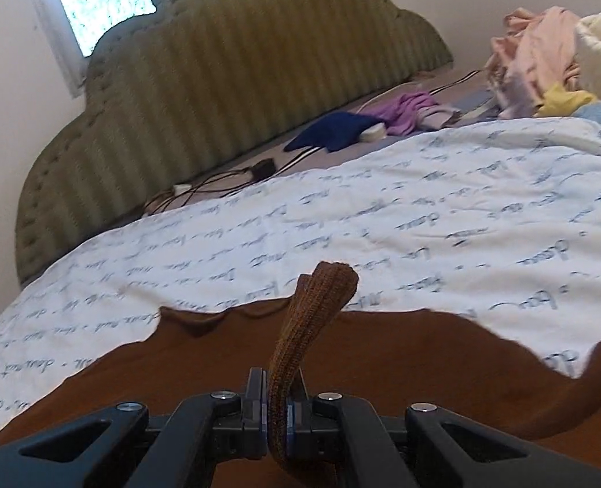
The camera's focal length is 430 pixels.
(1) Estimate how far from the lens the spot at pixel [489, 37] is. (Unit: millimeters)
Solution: 1814 mm
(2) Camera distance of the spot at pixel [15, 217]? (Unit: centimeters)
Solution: 98.3 cm
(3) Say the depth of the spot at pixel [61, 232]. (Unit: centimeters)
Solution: 103.4 cm
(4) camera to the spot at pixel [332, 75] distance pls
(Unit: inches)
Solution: 60.9 in
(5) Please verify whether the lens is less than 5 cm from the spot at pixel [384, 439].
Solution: No
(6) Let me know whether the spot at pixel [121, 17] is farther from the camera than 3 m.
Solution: No
